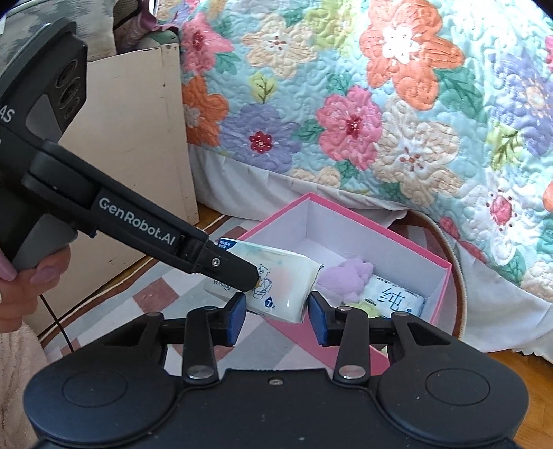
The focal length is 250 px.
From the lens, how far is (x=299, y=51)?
39.5 centimetres

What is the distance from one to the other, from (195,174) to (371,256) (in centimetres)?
42.3

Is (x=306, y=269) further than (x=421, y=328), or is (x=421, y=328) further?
(x=306, y=269)

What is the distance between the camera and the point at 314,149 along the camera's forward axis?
476 millimetres

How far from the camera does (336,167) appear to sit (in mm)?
469

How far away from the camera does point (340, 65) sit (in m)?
0.381

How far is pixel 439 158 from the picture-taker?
0.281 meters

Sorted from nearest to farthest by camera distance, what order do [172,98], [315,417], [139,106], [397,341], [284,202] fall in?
1. [315,417]
2. [397,341]
3. [139,106]
4. [172,98]
5. [284,202]

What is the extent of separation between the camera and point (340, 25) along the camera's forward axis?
1.103 ft

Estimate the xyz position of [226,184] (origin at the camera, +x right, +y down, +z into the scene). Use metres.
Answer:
(-0.106, -0.120, 0.544)

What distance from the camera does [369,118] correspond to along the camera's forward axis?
0.363 meters

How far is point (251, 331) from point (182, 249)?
311 millimetres

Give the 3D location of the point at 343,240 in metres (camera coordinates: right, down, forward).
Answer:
(0.126, 0.001, 0.463)

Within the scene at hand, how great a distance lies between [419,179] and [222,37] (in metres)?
0.456

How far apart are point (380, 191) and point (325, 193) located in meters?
0.114

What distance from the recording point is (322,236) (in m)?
0.494

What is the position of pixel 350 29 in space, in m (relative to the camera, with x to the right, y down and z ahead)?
(0.135, -0.374, 0.327)

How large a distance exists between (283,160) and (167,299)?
0.342 meters

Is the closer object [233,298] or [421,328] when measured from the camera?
[421,328]

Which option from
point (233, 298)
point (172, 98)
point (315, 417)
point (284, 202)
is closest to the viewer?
point (315, 417)

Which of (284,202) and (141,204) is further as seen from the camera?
(284,202)

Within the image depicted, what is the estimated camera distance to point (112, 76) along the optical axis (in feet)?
0.879

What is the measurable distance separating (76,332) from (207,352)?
1.455 feet
